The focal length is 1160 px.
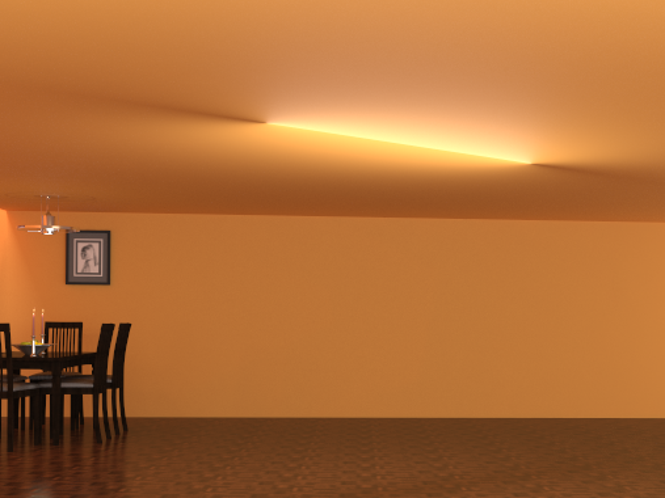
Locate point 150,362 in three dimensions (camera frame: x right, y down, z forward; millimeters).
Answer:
(-1520, 961, 9980)

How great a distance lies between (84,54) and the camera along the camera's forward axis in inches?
157

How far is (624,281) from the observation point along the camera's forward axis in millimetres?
9919

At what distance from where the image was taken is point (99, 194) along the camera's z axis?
8.58m

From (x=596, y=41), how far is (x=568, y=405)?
22.1 feet

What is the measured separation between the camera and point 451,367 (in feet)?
32.5

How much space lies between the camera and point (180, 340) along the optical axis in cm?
998

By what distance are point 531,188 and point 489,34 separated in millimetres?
4108

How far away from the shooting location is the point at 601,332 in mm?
9900

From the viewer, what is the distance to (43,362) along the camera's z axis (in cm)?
781

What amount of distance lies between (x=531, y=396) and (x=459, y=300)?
1039 millimetres

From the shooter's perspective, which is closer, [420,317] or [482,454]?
[482,454]

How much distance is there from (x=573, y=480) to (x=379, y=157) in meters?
2.01

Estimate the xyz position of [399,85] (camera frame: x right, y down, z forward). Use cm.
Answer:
(25, -60, 433)

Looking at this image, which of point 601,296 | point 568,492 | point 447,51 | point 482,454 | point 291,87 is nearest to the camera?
point 447,51

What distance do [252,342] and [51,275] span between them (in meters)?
1.74

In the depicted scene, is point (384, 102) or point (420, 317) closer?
point (384, 102)

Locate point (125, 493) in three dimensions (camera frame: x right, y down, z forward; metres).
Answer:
(-0.99, 1.18, 5.68)

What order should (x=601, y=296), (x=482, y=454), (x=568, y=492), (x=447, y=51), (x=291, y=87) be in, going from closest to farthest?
(x=447, y=51)
(x=291, y=87)
(x=568, y=492)
(x=482, y=454)
(x=601, y=296)

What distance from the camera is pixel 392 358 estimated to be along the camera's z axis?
9.93m

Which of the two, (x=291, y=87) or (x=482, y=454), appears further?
(x=482, y=454)

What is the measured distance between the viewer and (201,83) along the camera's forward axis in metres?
4.41

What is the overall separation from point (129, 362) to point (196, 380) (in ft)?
1.88
